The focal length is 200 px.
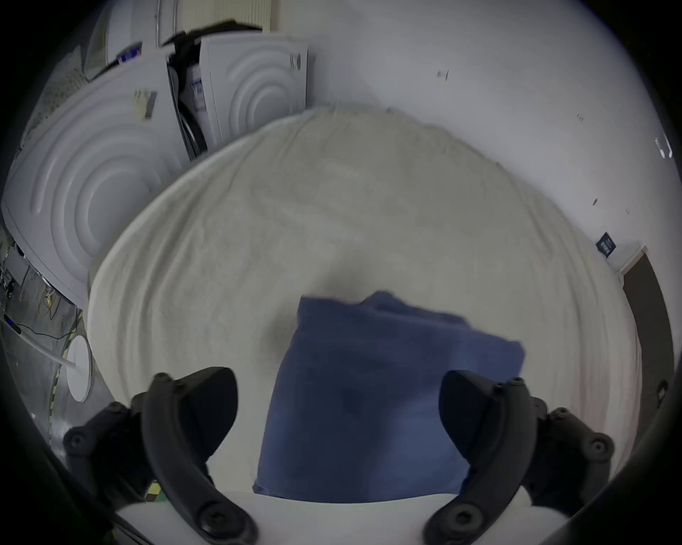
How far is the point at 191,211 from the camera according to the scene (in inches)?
9.70

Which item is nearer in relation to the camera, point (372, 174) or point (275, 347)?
point (275, 347)

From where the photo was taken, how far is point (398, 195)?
0.968ft

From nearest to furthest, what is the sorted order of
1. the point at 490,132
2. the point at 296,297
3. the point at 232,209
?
1. the point at 296,297
2. the point at 232,209
3. the point at 490,132

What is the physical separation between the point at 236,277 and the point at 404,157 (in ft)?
1.314

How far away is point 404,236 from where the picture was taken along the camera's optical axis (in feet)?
0.829

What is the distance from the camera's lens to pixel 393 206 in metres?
0.280

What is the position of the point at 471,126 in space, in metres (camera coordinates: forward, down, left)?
(0.614, -0.655, -0.576)

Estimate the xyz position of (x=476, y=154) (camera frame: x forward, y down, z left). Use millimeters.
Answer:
(535, -425, -483)

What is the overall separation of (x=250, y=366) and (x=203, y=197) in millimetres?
270

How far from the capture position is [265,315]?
7.36 inches

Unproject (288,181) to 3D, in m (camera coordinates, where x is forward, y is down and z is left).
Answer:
(0.288, -0.144, 0.082)

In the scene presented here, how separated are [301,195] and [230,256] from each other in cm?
13.2

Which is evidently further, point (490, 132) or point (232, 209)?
point (490, 132)

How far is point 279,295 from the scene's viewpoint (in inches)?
7.81

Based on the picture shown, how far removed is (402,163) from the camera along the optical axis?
35.8 centimetres

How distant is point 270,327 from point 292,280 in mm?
54

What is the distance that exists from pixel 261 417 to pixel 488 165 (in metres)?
0.832

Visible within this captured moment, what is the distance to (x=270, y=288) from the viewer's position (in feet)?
0.659

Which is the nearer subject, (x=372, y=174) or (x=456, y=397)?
(x=456, y=397)

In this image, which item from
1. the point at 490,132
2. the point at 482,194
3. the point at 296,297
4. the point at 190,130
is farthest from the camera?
the point at 490,132

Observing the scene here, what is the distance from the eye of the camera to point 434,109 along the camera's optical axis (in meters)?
0.643

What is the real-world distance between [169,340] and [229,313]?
8.0cm
